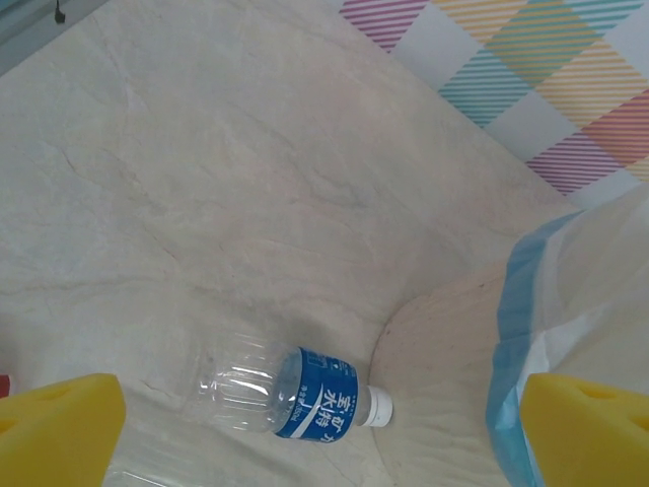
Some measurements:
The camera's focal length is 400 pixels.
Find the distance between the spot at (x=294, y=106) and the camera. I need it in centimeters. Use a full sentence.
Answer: The spot at (x=294, y=106) lies at roughly 43.7 cm from the camera.
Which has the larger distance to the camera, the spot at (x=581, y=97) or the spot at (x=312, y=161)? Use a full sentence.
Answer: Of the spot at (x=581, y=97) and the spot at (x=312, y=161), the camera is farther from the spot at (x=581, y=97).
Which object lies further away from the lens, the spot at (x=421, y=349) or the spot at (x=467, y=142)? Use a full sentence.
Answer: Of the spot at (x=421, y=349) and the spot at (x=467, y=142), the more remote from the camera is the spot at (x=467, y=142).
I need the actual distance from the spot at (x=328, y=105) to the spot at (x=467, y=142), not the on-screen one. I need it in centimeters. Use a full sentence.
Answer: The straight-line distance between the spot at (x=328, y=105) and the spot at (x=467, y=142) is 21.4 cm.
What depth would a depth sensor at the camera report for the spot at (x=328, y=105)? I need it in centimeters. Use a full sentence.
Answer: Looking through the camera, the spot at (x=328, y=105) is about 45.9 cm away.
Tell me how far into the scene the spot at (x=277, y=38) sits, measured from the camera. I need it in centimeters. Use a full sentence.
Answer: The spot at (x=277, y=38) lies at roughly 46.1 cm from the camera.
